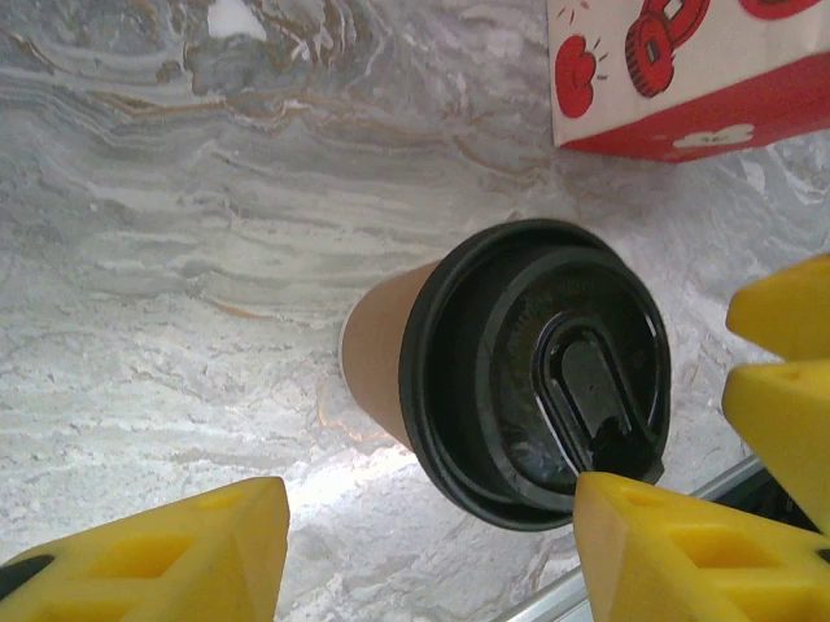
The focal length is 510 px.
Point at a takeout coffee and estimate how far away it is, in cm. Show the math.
Pixel: (532, 369)
Endpoints: (534, 219), (534, 530)
Size in pixels = 530 - 219 = 311 px
Actual size ≈ 8.6 cm
Distance from the camera = focal length * actual size / size in pixels = 510 * 8.6 / 311 = 14.1 cm
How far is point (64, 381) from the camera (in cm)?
16.9
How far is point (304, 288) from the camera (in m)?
0.209
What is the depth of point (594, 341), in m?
0.138
